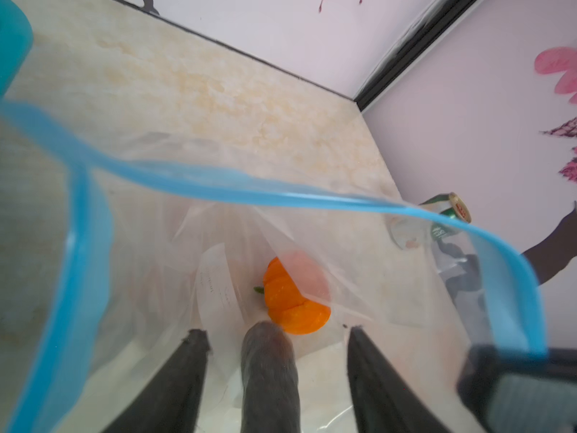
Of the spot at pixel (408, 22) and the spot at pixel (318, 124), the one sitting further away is the spot at pixel (408, 22).
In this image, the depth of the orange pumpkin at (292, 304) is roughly 22.9 cm.
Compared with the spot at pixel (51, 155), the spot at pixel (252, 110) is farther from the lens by 19.0 cm.
